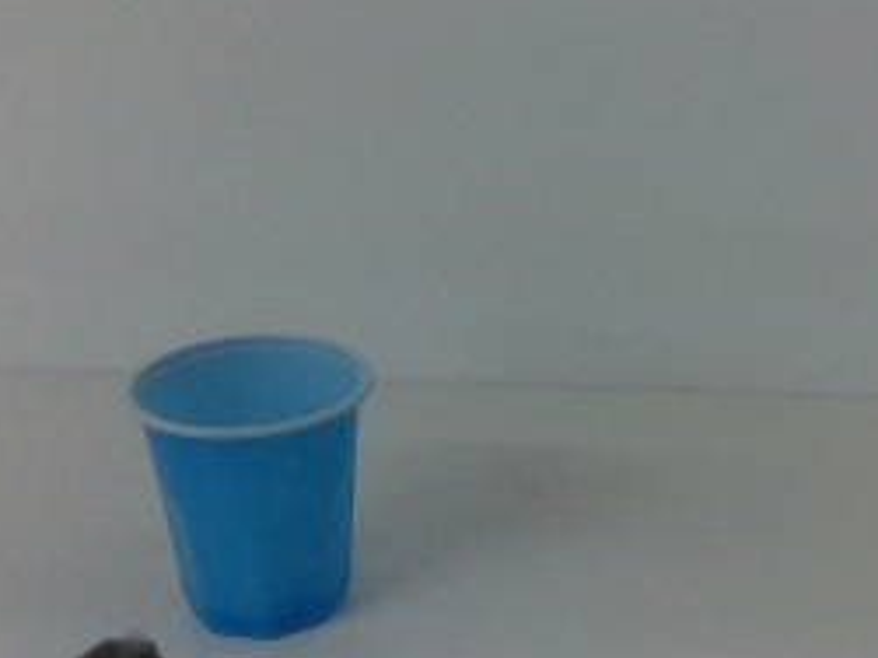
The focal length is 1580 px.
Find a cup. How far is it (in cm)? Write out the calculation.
Location: (250, 397)
Endpoints: (239, 337), (314, 622)
Size in pixels = sqrt((314 - 239)^2 + (622 - 337)^2) = 295 px
True size ≈ 9.4 cm
Depth = focal length * true size / size in pixels = 1580 * 9.4 / 295 = 50.3 cm
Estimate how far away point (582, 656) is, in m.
0.48
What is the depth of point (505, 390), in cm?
66.3
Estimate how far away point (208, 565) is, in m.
0.47
